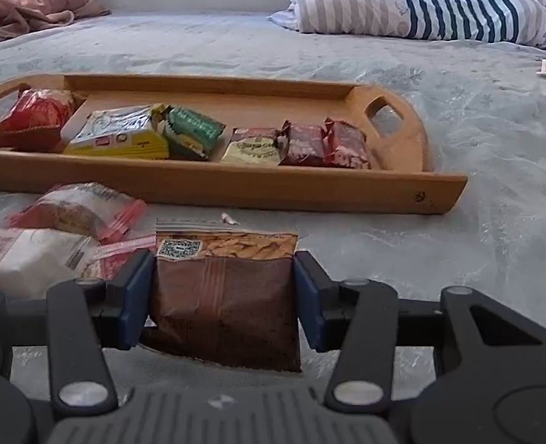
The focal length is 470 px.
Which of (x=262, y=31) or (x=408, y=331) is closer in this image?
(x=408, y=331)

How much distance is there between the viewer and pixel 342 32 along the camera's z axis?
3.802ft

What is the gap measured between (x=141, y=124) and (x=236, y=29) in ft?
2.995

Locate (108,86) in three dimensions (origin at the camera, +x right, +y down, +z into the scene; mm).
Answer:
(-175, -142, 467)

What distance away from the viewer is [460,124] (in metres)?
0.405

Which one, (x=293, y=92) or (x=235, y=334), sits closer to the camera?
(x=235, y=334)

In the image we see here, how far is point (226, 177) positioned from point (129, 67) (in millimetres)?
438

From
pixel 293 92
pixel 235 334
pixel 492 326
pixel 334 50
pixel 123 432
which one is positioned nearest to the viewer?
pixel 123 432

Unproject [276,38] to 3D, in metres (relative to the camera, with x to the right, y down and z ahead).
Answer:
(0.013, -0.403, 0.989)

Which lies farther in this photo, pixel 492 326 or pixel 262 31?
pixel 262 31

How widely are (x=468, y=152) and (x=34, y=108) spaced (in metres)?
0.330

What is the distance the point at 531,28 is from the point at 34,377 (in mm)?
1484

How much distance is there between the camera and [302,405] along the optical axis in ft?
0.195

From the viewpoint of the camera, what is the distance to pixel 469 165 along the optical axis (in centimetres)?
32.7

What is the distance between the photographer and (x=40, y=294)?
17.5 cm

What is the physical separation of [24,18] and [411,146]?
113.4cm

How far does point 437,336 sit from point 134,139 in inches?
10.18

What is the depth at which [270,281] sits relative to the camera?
0.432 ft

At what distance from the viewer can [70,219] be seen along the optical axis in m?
0.215

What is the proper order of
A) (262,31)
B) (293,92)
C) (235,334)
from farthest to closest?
(262,31) > (293,92) > (235,334)

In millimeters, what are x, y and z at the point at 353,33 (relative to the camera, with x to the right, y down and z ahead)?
(221, -486, 1159)

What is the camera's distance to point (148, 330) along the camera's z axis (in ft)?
0.409

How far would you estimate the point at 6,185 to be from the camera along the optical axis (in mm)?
263
